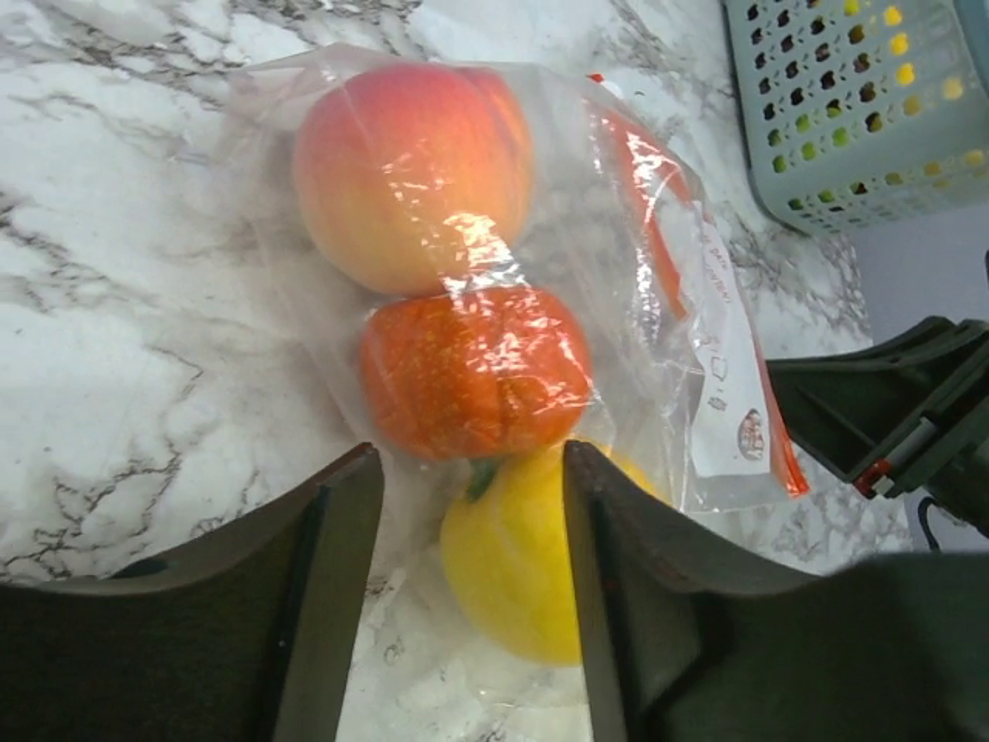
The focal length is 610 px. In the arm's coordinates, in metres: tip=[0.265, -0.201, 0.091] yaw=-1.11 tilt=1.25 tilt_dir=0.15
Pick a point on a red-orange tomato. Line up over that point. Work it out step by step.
Red-orange tomato: at (479, 374)
Going straight down, the gripper lands at: (321, 477)
Error right in the picture ≈ 0.007 m
Error up in the picture ≈ 0.022 m
Picture right, in the arm's axes = (cos(yaw), sin(yaw)) = (cos(-1.11), sin(-1.11)) = (0.445, -0.896)
Picture up, in the arm's axes = (-sin(yaw), cos(yaw)) = (0.896, 0.445)
Move = error right × picture right + error up × picture up = 0.007 × (0.445, -0.896) + 0.022 × (0.896, 0.445) = (0.023, 0.004) m
New position = tip + move = (0.265, -0.201) + (0.023, 0.004) = (0.288, -0.197) m
Distance to move = √(0.023² + 0.004²) = 0.023 m
Lined up before the move (within 0.02 m)? 0.023 ≥ 0.02, so no
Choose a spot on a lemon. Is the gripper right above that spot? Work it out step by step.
Lemon: at (502, 540)
Going straight down, the gripper lands at: (321, 477)
Error right in the picture ≈ 0.036 m
Error up in the picture ≈ -0.021 m
Picture right, in the arm's axes = (cos(yaw), sin(yaw)) = (cos(-1.11), sin(-1.11)) = (0.445, -0.896)
Picture up, in the arm's axes = (-sin(yaw), cos(yaw)) = (0.896, 0.445)
Move = error right × picture right + error up × picture up = 0.036 × (0.445, -0.896) + (-0.021) × (0.896, 0.445) = (-0.003, -0.042) m
New position = tip + move = (0.265, -0.201) + (-0.003, -0.042) = (0.262, -0.243) m
Distance to move = √((-0.003)² + (-0.042)²) = 0.042 m
Lined up (within 0.02 m)? 0.042 ≥ 0.02, so no
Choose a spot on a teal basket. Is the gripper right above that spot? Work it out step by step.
Teal basket: at (863, 96)
Going straight down, the gripper lands at: (321, 477)
Error right in the picture ≈ 0.336 m
Error up in the picture ≈ 0.277 m
Picture right, in the arm's axes = (cos(yaw), sin(yaw)) = (cos(-1.11), sin(-1.11)) = (0.445, -0.896)
Picture up, in the arm's axes = (-sin(yaw), cos(yaw)) = (0.896, 0.445)
Move = error right × picture right + error up × picture up = 0.336 × (0.445, -0.896) + 0.277 × (0.896, 0.445) = (0.398, -0.178) m
New position = tip + move = (0.265, -0.201) + (0.398, -0.178) = (0.663, -0.379) m
Distance to move = √(0.398² + (-0.178)²) = 0.436 m
Lined up (within 0.02 m)? 0.436 ≥ 0.02, so no
